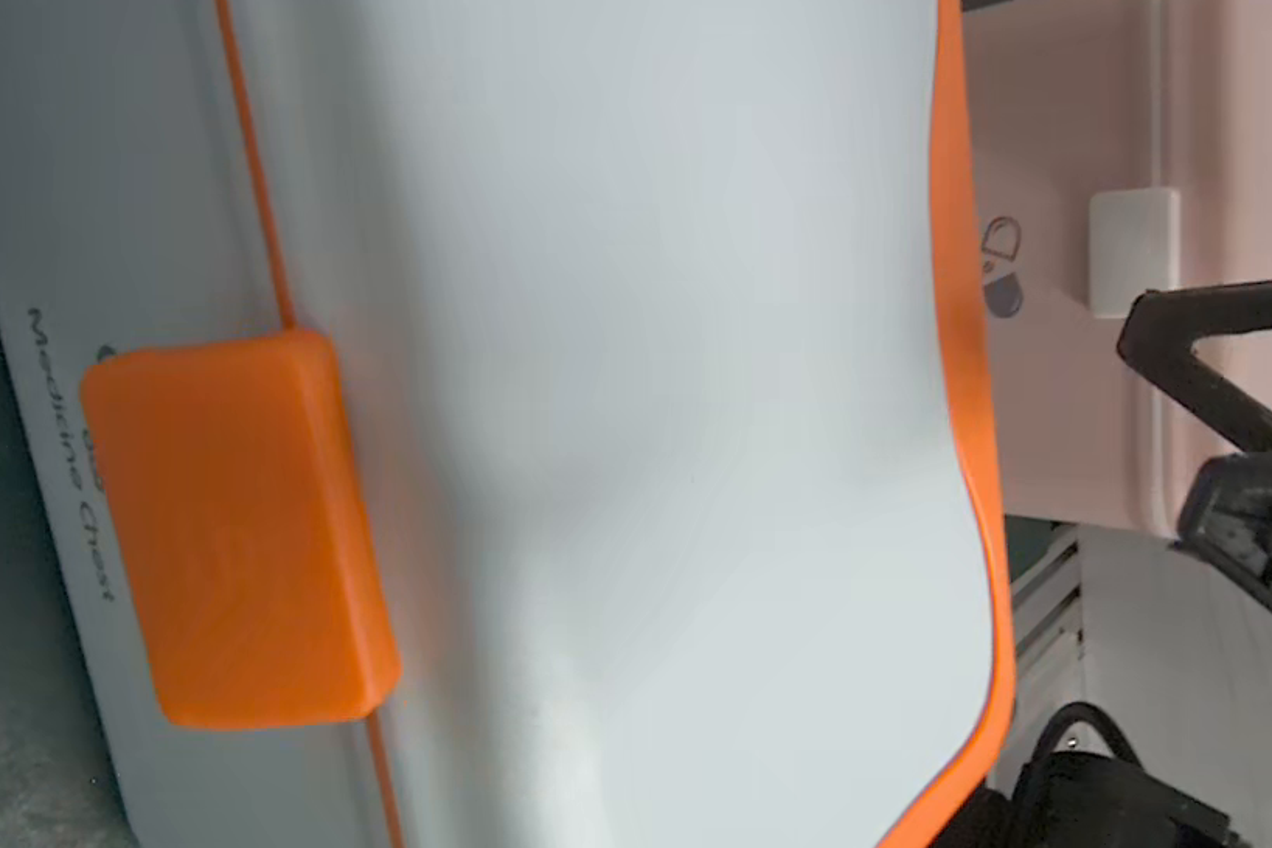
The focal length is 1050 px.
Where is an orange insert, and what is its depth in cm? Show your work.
Position in the image: (222, 443)
Edges: (201, 345), (281, 725)
Apparent size = √((281 - 201)² + (725 - 345)²) = 388 px
True size ≈ 4.7 cm
Depth = focal length × true size / apparent size = 1050 × 4.7 / 388 = 12.7 cm
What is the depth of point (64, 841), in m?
0.229
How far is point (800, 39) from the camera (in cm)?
16.8
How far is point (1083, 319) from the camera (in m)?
0.419
